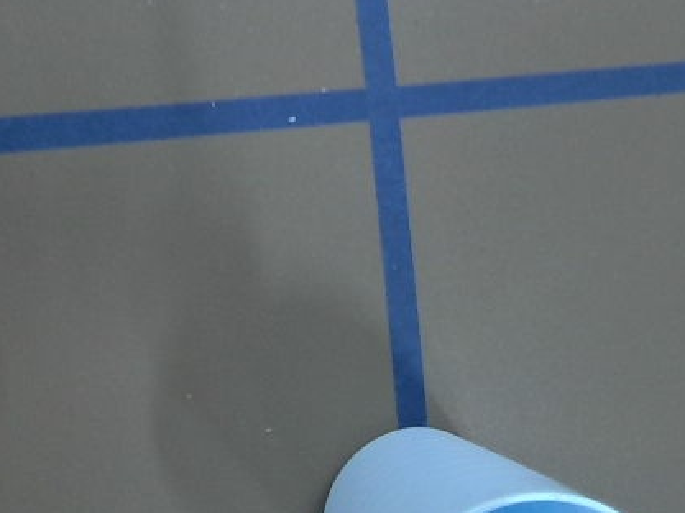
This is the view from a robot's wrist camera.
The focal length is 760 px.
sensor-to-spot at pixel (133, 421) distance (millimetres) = 224
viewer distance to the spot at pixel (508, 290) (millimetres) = 247
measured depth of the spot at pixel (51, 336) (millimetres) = 217
